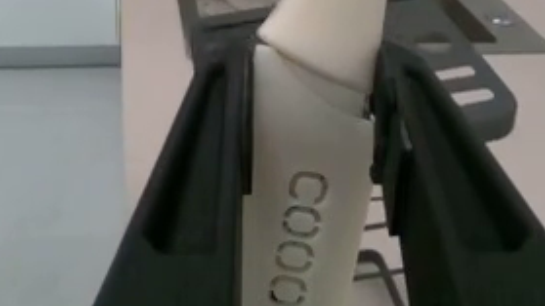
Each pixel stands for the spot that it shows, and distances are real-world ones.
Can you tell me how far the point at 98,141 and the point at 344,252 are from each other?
1.505 m

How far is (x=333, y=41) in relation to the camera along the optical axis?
0.360ft

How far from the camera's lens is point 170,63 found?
56.9 centimetres

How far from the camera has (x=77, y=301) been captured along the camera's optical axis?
1.242m

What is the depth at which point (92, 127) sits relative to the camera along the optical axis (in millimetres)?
1608

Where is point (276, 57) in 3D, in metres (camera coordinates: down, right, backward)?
(-0.017, 0.001, -0.113)

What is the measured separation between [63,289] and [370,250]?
0.978 metres

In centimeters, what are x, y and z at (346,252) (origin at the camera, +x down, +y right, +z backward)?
(2.0, 1.5, -13.3)

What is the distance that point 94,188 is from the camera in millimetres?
1457

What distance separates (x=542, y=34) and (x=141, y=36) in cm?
40.0

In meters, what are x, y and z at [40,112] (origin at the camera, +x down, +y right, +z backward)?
(-0.109, -0.607, -1.654)

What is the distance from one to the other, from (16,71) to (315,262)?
6.039 feet

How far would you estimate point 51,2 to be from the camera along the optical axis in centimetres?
169.2

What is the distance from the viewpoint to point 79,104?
5.524 feet

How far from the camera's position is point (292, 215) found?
0.126 meters

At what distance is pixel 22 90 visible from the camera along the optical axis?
1.726m

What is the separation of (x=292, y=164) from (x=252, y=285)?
2.9 cm
